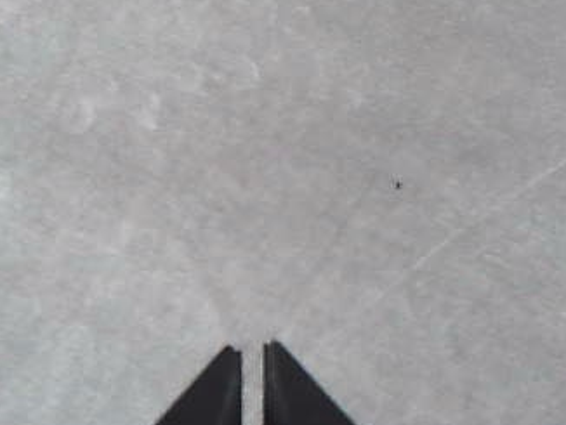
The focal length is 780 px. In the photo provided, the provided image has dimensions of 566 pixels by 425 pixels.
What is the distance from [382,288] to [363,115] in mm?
73

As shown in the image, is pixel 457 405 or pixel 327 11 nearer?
pixel 457 405

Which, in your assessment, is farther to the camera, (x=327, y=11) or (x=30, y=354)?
(x=327, y=11)

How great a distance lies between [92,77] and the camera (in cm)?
32.2

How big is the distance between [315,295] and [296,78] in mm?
91

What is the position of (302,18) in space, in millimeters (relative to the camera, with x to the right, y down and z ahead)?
(9, -84, 336)

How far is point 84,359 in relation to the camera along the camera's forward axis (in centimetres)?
30.1

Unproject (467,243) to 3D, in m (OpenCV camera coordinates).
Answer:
(0.075, 0.013, 0.325)

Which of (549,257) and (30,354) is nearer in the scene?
(30,354)

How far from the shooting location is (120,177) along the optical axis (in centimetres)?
31.5

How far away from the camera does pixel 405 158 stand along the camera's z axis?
32.9 cm

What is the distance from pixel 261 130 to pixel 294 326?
0.267 feet

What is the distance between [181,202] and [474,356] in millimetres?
132

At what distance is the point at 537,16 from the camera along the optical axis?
0.35 metres

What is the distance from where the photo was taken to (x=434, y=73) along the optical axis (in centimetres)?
33.7

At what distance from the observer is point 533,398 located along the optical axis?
0.32m

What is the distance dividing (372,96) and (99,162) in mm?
117

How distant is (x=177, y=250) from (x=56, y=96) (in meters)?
0.08

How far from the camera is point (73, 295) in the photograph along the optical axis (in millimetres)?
305

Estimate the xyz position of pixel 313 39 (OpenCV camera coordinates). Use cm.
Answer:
(1.3, -7.4, 33.5)

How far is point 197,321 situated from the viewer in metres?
0.31
